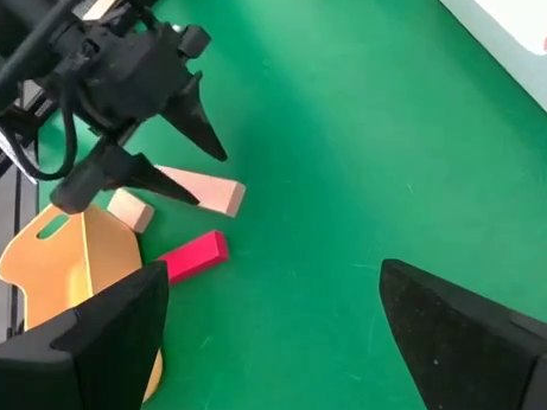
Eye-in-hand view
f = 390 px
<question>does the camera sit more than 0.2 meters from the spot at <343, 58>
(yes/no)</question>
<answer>Yes</answer>
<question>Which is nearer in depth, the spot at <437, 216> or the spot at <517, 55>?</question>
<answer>The closer one is the spot at <517, 55>.</answer>
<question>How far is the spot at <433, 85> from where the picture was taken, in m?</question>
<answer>I'd say 0.282 meters.</answer>
